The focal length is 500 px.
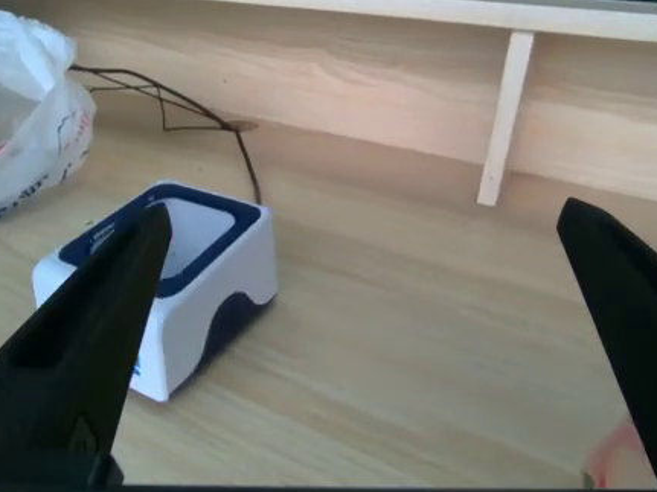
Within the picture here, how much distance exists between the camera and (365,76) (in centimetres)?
57.6

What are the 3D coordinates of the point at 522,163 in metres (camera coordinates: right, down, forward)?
(0.208, -0.088, 0.529)

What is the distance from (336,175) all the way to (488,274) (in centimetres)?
20.7

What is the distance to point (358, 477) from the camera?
9.44 inches

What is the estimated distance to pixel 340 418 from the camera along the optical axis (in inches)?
10.55

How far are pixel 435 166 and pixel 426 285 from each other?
0.217m

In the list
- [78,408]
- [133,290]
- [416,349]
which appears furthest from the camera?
[416,349]

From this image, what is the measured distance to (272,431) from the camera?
0.260 m

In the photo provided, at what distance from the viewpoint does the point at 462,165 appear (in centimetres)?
54.9

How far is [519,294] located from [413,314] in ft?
0.272

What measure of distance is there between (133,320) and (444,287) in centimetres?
29.5

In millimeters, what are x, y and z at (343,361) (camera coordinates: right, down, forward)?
(10, 70, 303)

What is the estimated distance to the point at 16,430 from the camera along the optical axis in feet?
0.215

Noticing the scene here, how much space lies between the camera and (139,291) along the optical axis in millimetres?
101

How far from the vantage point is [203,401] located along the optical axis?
0.276 meters

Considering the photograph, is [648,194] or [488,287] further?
[648,194]

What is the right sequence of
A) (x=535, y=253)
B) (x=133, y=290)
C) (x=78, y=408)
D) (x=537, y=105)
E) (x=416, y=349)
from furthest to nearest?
(x=537, y=105) → (x=535, y=253) → (x=416, y=349) → (x=133, y=290) → (x=78, y=408)

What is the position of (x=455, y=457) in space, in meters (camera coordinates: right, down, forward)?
(0.063, 0.106, 0.250)

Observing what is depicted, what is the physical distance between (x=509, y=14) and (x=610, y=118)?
0.159 m

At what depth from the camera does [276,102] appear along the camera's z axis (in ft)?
2.141

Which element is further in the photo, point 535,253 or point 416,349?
point 535,253

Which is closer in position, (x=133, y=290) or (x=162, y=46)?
(x=133, y=290)

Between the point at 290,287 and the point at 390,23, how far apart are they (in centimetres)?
33.0
